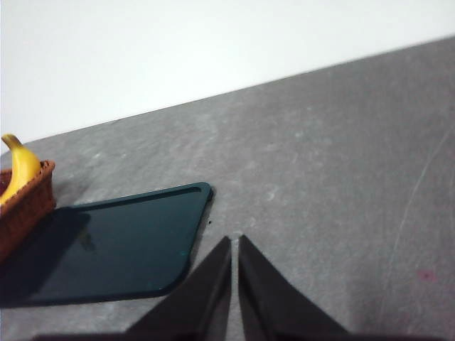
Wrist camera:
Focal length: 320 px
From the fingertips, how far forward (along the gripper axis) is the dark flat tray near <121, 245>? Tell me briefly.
20.2 cm from the fingertips.

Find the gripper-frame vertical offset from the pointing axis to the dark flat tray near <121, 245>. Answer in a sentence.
It's 13.8 cm down.

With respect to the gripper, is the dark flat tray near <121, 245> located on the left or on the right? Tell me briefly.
Hmm, left.

